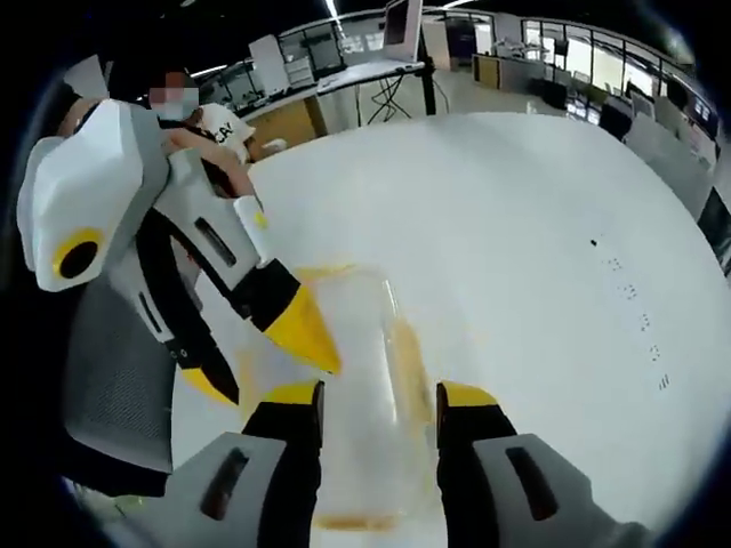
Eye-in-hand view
[request] How far is the spot at pixel [263, 178] from me, looking through this camera in centimeters? Round it. Digits only.
[reply] 48
[request] What depth does the camera see the spot at pixel [369, 182] at in centimeters? Round it. Digits only.
[reply] 37
[request] Now determine: the spot at pixel [448, 136] or the spot at pixel [491, 244], which is farther from the camera?
[reply] spot at pixel [448, 136]
